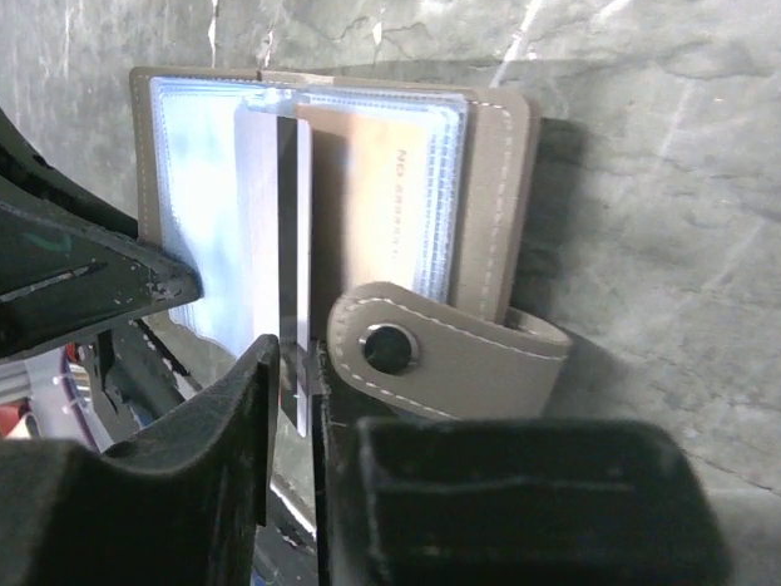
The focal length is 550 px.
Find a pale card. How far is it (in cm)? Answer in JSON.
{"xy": [270, 235], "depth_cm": 15.6}
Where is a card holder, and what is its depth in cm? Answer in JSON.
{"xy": [476, 197], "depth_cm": 10.5}
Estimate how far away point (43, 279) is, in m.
0.199
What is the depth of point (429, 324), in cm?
10.8
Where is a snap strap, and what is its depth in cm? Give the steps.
Position in the image: (453, 348)
Edge pixels: (328, 333), (554, 382)
Span in the image = √((554 − 328)² + (382 − 333)²) = 231 px
Physical span ≈ 4.6 cm
Depth = focal length × physical span / span in the image = 550 × 4.6 / 231 = 11.0 cm
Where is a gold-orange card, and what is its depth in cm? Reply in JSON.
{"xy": [377, 197], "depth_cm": 12.4}
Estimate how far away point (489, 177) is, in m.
0.102
